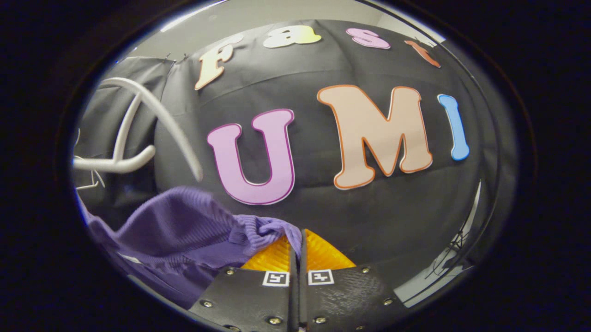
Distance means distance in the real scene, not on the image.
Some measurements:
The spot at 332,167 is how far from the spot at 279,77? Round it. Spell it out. thirty-four centimetres
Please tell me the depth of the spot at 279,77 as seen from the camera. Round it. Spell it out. thirty-six centimetres
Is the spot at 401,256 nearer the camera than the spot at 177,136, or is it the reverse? the spot at 401,256
